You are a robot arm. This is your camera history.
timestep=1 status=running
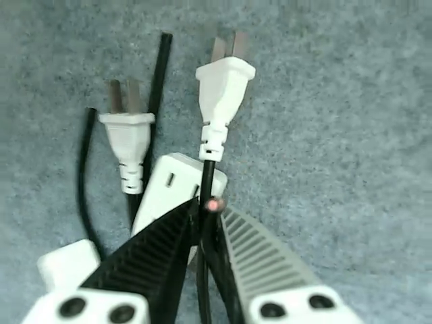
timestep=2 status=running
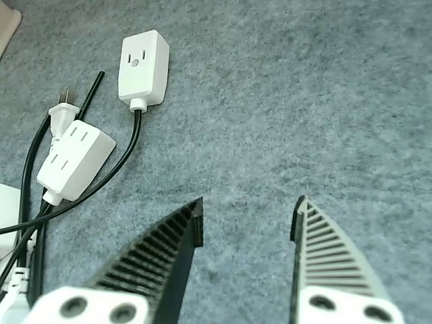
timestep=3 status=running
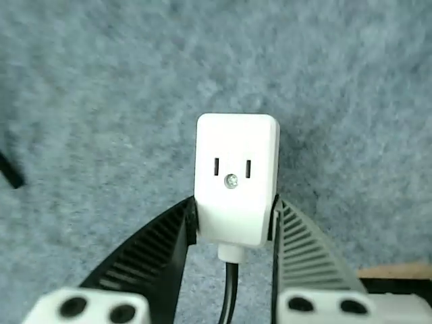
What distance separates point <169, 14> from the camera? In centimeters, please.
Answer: 11.5 cm
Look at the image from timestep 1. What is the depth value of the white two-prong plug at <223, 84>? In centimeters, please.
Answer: 12.0 cm
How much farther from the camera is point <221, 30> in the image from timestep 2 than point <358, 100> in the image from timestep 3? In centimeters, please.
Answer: 8.7 cm
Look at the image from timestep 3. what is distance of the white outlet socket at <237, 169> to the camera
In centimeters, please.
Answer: 11.9 cm
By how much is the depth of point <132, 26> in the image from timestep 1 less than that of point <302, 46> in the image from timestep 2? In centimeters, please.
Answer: 4.7 cm
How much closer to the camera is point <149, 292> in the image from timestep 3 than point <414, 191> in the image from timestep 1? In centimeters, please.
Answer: 4.4 cm
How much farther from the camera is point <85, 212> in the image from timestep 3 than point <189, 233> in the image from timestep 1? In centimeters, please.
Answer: 3.7 cm
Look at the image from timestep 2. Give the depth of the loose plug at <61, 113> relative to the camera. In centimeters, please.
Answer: 22.2 cm
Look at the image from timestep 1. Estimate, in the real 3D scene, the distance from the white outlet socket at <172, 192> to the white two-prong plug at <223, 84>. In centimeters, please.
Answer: 5.1 cm
